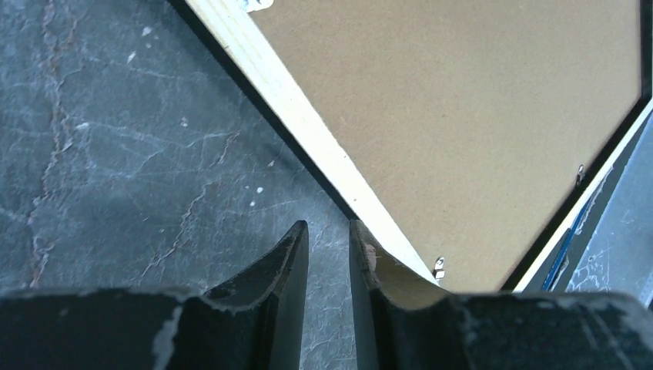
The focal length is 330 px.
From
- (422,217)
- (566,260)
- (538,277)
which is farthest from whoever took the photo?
(566,260)

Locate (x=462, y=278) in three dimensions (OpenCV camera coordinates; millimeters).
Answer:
(100, 71, 254)

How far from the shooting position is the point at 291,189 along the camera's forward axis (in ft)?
0.551

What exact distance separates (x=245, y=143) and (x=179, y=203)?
3.8 cm

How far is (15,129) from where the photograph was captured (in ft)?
0.354

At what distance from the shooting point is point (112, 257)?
0.133 metres

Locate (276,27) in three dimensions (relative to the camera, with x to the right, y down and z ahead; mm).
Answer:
(-22, -63, 133)

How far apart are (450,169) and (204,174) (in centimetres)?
14.8

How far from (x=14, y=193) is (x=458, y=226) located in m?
0.233

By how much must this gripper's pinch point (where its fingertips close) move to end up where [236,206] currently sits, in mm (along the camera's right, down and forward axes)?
(-42, -9, 6)

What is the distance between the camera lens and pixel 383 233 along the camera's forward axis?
18.2 cm

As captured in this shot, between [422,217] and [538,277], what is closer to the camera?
[422,217]

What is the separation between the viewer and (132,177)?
129 millimetres

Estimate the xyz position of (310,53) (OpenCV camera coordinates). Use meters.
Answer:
(-0.009, -0.057, 0.143)

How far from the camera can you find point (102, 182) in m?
0.124

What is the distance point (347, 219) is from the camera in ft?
0.632

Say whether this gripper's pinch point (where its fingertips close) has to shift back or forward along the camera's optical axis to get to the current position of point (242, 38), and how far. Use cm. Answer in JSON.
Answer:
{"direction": "back", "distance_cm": 3.2}

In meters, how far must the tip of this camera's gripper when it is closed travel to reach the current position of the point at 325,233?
0.038

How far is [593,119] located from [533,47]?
0.131 m

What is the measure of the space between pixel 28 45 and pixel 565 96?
1.073 ft

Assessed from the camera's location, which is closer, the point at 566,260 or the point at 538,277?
the point at 538,277

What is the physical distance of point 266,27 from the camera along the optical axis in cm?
13.1

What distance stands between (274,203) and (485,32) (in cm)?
16.0

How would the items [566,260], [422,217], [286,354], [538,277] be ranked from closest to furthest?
[286,354] → [422,217] → [538,277] → [566,260]

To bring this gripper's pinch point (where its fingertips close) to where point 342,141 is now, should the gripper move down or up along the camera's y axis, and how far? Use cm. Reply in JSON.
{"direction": "up", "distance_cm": 4.0}

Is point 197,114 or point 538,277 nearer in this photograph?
point 197,114

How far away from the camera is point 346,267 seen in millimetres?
202
